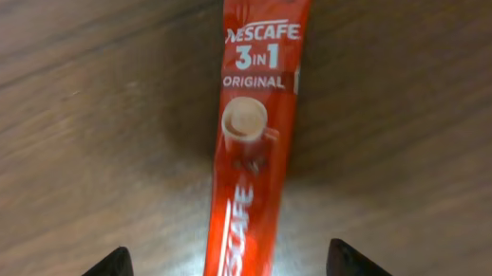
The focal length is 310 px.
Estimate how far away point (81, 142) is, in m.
0.133
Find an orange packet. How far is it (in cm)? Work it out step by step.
Position in the image: (266, 12)
Opposite edges: (216, 156), (286, 161)
Apparent size = sqrt((286 - 216)^2 + (161 - 156)^2) = 70 px
Real size ≈ 2.6 cm
Distance = focal length * real size / apparent size = 310 * 2.6 / 70 = 11.5 cm
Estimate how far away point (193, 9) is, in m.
0.122
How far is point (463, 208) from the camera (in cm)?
12.0
